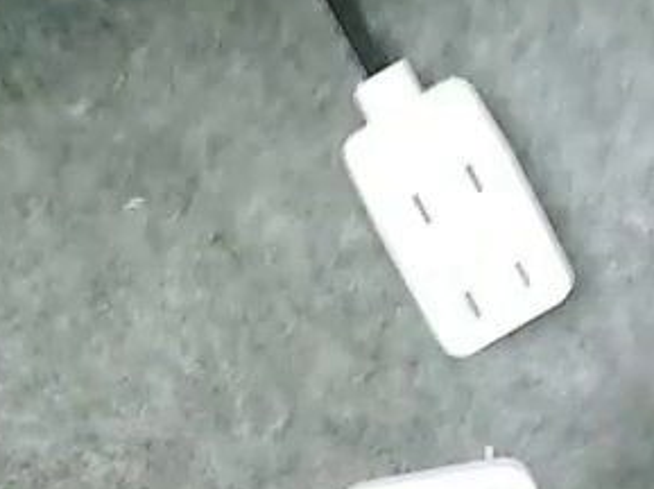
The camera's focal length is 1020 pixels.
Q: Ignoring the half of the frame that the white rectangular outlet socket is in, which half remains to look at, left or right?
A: Left
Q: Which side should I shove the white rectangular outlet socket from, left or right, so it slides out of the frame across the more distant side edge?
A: Right
